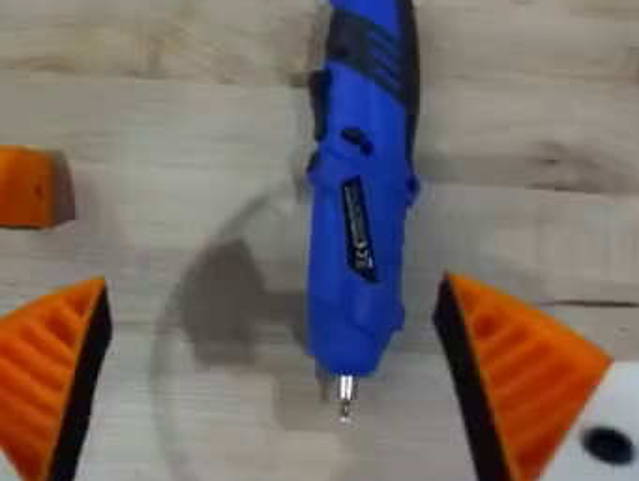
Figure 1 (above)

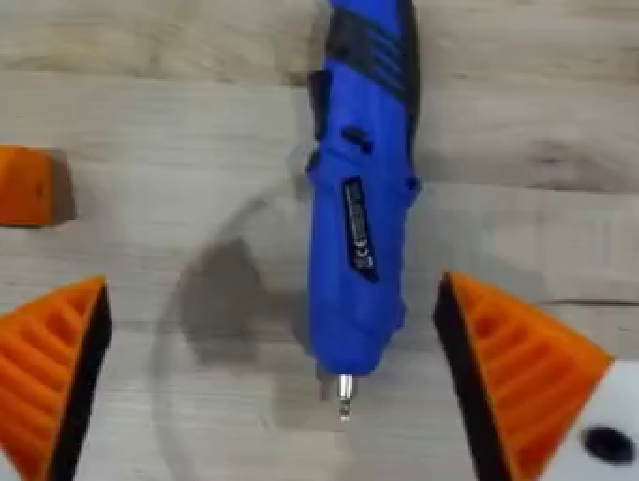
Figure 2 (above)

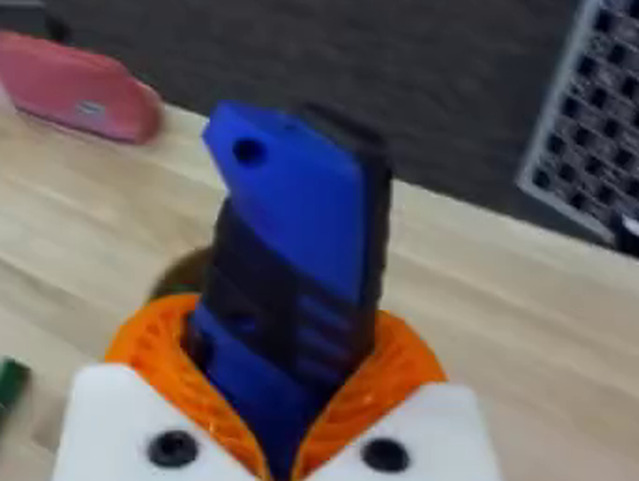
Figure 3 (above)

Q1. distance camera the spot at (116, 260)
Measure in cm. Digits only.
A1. 69.5

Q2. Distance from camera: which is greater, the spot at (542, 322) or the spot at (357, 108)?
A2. spot at (357, 108)

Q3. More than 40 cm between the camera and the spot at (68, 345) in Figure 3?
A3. Yes

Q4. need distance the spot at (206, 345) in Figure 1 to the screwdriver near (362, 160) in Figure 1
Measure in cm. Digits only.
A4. 13.0

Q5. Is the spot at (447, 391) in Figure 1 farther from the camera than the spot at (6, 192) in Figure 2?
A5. Yes

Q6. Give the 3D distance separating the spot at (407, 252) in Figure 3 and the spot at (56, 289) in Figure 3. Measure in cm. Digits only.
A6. 35.5

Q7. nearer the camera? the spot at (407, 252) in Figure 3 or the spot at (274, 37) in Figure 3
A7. spot at (407, 252) in Figure 3

